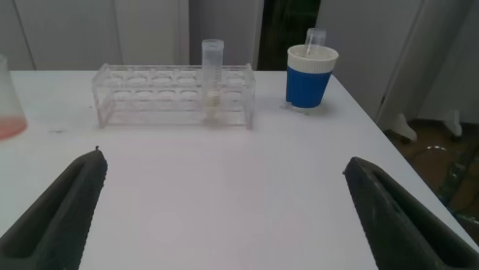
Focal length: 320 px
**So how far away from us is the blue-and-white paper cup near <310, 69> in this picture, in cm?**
47.9 centimetres.

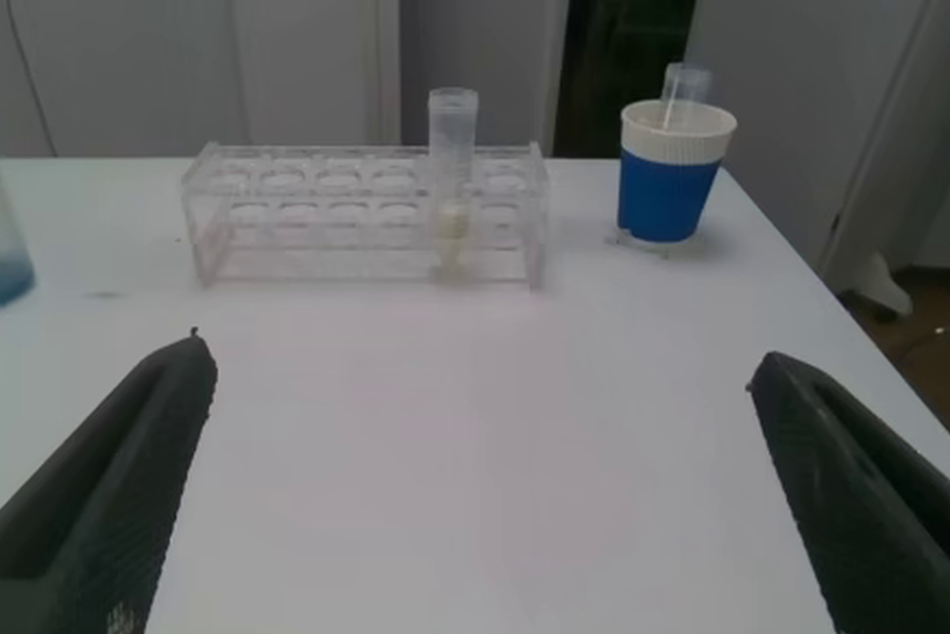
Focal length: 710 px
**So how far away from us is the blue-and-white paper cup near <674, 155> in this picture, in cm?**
47.8 centimetres.

